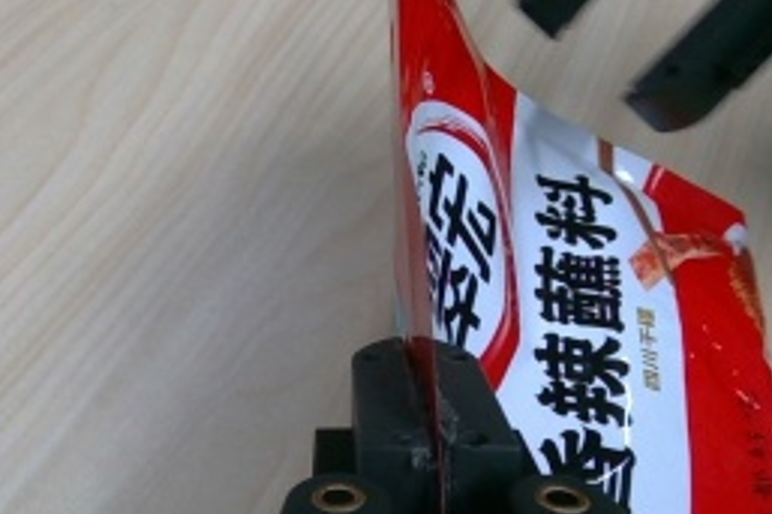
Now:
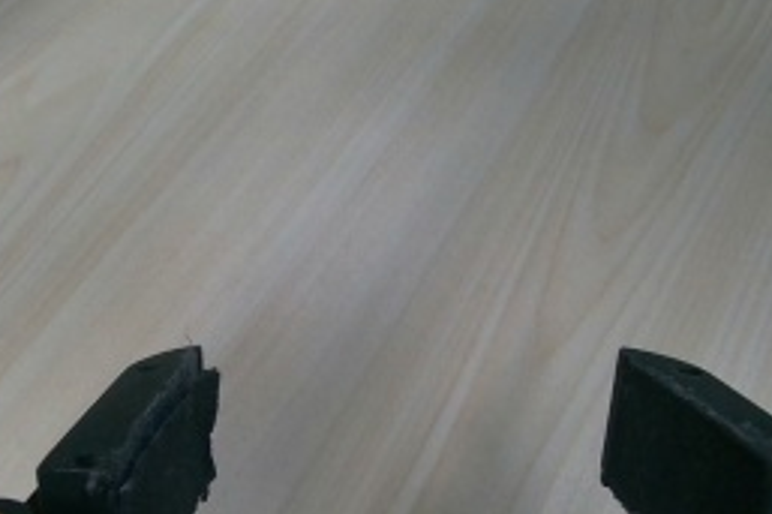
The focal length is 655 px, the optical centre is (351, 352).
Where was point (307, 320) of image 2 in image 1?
out of view
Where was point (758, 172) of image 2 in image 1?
out of view
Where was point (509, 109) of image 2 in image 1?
out of view
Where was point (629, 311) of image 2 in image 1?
out of view
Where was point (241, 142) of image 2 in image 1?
out of view
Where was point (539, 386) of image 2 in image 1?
out of view
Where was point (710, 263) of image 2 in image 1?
out of view
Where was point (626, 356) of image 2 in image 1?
on the gripper
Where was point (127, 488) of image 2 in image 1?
on the gripper
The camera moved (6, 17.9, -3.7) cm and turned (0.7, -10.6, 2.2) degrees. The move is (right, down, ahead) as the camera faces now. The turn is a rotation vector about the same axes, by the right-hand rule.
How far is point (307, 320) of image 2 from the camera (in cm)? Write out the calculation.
In image 1: out of view, so can't triangulate
Depth ≈ 17.4 cm
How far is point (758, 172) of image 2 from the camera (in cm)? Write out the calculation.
In image 1: out of view, so can't triangulate
Depth ≈ 18.6 cm
